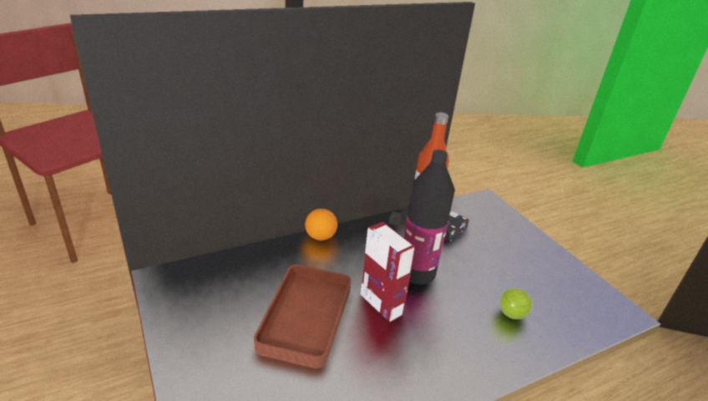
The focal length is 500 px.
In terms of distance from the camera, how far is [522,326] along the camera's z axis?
103.5cm

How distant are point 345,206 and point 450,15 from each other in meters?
0.650

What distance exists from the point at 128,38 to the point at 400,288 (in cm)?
77.7

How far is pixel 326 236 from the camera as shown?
1.192 m

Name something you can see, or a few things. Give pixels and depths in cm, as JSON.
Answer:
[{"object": "bottle", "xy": [429, 217], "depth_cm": 101.6}, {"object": "box", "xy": [386, 270], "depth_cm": 96.9}, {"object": "tray", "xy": [303, 317], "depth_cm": 100.6}]

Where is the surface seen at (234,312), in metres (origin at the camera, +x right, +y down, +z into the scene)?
(-0.243, 0.226, 1.007)

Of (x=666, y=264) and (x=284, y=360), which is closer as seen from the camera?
(x=284, y=360)

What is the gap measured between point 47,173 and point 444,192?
5.254ft

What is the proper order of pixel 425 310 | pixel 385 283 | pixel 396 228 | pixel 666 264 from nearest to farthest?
1. pixel 385 283
2. pixel 425 310
3. pixel 396 228
4. pixel 666 264

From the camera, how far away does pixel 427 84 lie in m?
1.485

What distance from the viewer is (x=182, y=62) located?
3.719ft

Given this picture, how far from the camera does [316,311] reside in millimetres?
1022

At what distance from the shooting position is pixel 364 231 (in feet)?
4.150

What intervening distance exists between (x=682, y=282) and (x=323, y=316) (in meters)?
1.620

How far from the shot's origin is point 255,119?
4.239 feet

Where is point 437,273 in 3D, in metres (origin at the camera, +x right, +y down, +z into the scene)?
(0.193, 0.170, 1.152)

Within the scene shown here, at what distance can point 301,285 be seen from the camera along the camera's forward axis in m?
1.082

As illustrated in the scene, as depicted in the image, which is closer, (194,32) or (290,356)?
(290,356)
